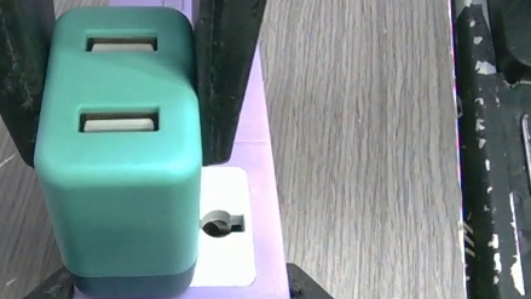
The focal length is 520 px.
Q: If the photo were rotated 180 degrees, which side would the teal plug at x=116, y=160 end up on, left or right?
A: Right
Q: Could the gripper sweep through the whole left half of the photo and hit the teal plug at x=116, y=160?
A: Yes
